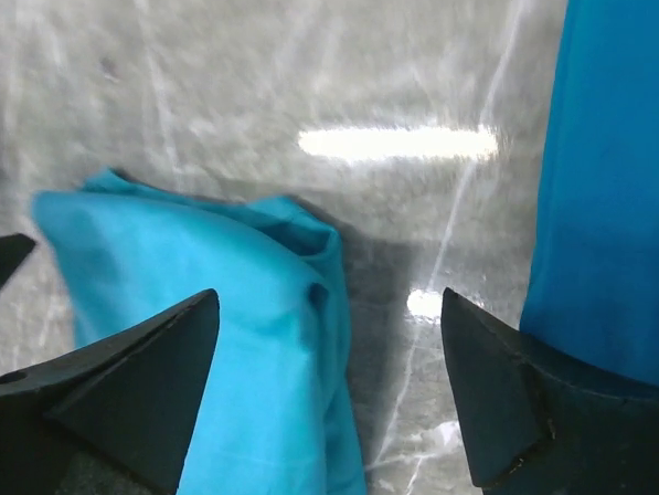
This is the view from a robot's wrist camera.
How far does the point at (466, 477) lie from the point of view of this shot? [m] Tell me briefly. The distance from the camera to the point at (466, 477) is 0.203m.
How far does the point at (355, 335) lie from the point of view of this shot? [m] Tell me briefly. The distance from the camera to the point at (355, 335) is 0.219m.
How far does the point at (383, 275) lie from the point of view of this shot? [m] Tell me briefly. The distance from the camera to the point at (383, 275) is 0.202m.
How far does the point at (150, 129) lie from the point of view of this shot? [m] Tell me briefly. The distance from the camera to the point at (150, 129) is 0.271m.
